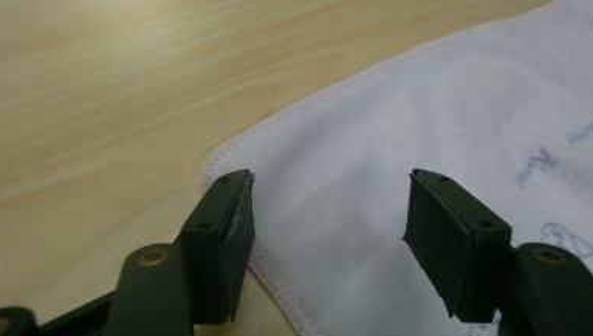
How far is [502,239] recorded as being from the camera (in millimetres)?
67

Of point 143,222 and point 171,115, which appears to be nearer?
point 143,222

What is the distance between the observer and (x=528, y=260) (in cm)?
6.3

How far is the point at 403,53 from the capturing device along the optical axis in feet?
0.581

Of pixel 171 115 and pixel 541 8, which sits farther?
pixel 541 8

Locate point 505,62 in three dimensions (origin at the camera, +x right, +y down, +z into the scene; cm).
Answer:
(11.9, -6.0, 19.1)

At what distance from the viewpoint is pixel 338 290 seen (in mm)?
110

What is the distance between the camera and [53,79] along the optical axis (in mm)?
130

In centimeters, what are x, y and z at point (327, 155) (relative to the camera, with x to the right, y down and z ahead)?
(1.1, -0.5, 12.3)

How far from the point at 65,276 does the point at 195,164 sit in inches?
2.05

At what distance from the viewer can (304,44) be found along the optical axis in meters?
0.166

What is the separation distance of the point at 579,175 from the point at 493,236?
0.426 ft

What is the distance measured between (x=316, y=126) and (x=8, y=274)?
11.2cm

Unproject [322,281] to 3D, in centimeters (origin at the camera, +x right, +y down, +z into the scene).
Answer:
(0.9, 3.7, 11.0)

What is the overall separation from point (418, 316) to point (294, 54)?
12.2 centimetres

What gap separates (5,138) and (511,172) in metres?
0.196

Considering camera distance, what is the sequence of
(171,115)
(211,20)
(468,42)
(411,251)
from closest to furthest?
(411,251), (171,115), (211,20), (468,42)

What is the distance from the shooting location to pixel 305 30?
172 millimetres

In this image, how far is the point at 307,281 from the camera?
0.110 meters

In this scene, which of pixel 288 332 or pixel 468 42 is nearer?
pixel 288 332

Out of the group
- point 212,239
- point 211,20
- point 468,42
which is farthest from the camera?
point 468,42

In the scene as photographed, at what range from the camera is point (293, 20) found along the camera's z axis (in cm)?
17.3

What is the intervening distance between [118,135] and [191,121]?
26mm
